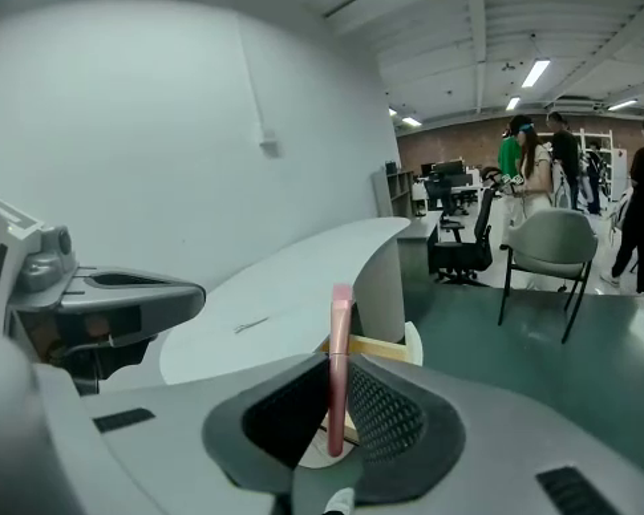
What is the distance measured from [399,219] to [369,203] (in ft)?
2.41

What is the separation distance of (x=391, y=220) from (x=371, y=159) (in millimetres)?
967

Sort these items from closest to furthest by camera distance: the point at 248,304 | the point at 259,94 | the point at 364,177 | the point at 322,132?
the point at 248,304
the point at 259,94
the point at 322,132
the point at 364,177

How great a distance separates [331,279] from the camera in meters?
0.59

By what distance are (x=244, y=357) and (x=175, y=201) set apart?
0.65 m

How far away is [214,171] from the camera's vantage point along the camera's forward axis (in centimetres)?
77.2

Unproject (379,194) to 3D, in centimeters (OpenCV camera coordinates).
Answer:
(51.5, -57.7, 173.9)

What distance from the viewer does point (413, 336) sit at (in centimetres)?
38.3

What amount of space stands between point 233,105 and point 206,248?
0.68 meters

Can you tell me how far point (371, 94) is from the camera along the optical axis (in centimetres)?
171.5

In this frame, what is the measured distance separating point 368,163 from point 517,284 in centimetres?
182.7

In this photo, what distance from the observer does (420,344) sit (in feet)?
1.18

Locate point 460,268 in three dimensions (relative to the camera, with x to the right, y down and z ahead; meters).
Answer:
(1.247, 0.107, 1.585)

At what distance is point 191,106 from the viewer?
25.67 inches

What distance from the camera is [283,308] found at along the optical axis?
0.51m

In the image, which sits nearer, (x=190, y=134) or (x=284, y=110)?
(x=190, y=134)

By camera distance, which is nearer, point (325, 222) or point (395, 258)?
point (395, 258)

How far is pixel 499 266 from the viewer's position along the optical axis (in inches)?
72.34

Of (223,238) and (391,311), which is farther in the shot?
(391,311)

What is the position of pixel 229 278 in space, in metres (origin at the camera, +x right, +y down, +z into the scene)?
(-0.410, 0.091, 0.855)

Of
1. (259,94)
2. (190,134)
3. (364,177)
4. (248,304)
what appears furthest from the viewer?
(364,177)

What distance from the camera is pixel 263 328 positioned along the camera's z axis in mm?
447

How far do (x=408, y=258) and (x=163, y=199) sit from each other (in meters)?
1.79
